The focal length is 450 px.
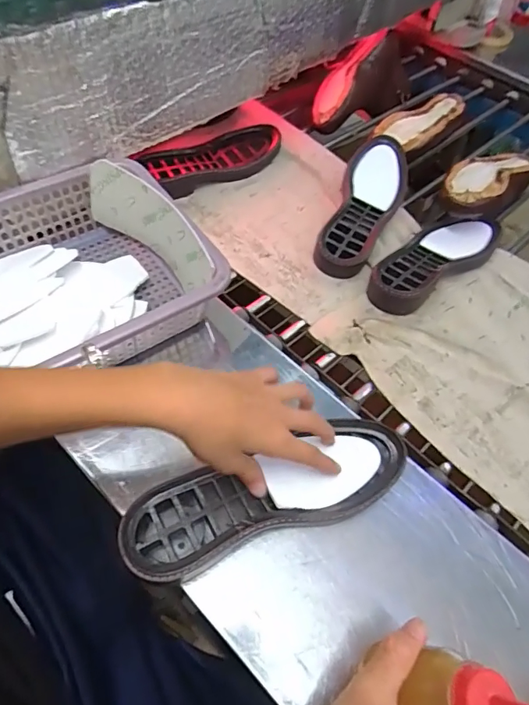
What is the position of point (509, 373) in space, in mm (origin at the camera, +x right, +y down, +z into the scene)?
(287, 25, 527)

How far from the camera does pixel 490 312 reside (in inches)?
22.89

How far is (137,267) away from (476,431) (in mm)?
425

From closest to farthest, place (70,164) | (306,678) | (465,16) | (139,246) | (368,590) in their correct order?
(306,678), (368,590), (70,164), (139,246), (465,16)

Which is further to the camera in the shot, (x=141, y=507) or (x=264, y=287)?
(x=264, y=287)

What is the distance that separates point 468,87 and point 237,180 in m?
0.57

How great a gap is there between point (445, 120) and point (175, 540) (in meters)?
0.74

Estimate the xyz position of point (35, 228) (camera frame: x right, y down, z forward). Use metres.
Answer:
(-0.267, -0.145, 0.524)

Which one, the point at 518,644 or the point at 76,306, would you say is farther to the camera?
the point at 76,306

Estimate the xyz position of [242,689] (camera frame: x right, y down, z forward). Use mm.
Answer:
(-21, 320, 427)

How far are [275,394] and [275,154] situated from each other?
0.48 metres

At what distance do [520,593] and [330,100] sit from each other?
2.395 ft

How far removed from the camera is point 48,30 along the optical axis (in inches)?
16.68

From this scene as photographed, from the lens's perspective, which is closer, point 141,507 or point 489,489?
point 141,507

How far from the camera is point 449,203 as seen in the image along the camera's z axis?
615 mm

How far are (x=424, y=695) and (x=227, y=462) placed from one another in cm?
19.3

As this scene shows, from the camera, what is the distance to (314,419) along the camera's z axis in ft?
1.30

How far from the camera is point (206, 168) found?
67.7 centimetres

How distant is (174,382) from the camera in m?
0.31

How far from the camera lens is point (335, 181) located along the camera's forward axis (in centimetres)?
69.0

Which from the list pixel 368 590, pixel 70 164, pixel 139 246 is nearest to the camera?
pixel 368 590

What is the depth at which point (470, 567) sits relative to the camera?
39.4 cm

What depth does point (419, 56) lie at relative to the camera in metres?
0.94
